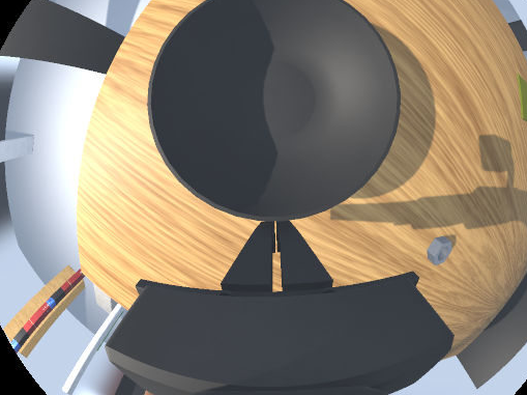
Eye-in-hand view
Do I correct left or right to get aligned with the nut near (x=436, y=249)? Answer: Right.
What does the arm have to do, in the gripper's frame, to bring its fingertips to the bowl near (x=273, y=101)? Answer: Left 0.0 inches, then up 3.6 inches, then forward 1.2 inches.
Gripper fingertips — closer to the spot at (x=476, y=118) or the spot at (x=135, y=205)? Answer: The spot at (x=135, y=205).
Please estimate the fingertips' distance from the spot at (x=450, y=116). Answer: 8.7 inches.
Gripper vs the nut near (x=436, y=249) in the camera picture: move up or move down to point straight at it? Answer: Down.
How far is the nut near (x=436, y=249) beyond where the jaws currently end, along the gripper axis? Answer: 0.9 inches.
